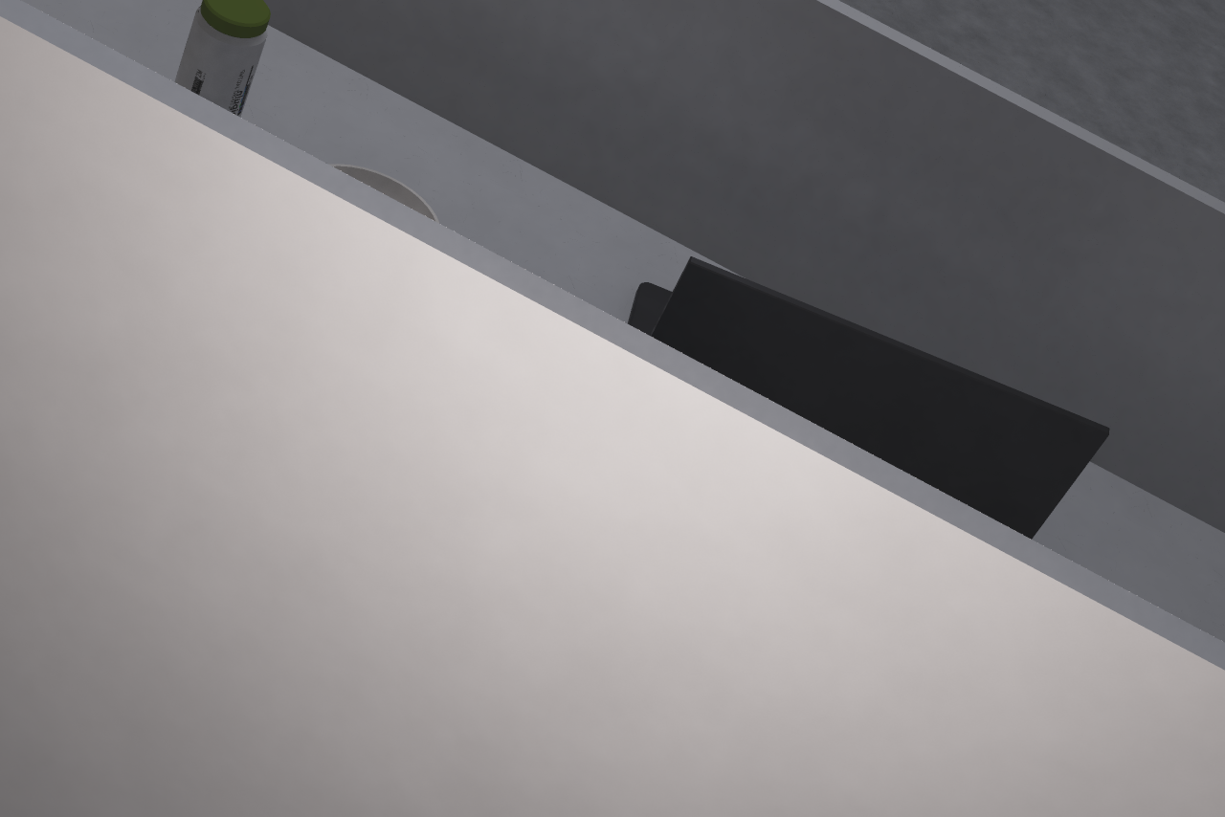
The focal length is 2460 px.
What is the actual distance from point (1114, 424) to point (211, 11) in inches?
36.61

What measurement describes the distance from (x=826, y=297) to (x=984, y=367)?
0.165 m

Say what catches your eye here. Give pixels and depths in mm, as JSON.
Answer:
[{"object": "jar", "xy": [224, 51], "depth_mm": 2015}]

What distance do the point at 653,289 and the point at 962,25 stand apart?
255.4 centimetres

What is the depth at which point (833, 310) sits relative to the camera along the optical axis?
2366mm

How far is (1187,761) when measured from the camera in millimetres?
1202

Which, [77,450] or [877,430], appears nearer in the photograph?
[77,450]

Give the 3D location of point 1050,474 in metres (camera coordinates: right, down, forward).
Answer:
(0.339, 0.052, 1.909)

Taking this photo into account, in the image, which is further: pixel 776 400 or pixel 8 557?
pixel 776 400

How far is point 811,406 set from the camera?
191.0 cm

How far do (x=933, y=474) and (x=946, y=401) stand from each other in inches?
3.11

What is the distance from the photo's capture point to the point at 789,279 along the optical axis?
2.364 meters

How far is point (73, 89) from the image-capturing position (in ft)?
3.963

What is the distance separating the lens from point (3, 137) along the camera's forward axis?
1.238 metres

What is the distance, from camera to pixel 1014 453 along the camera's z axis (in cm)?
190.2

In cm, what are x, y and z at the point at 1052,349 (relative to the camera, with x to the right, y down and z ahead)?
(41.3, -5.5, 231.1)

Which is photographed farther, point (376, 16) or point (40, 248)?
point (376, 16)

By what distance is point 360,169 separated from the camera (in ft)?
6.848
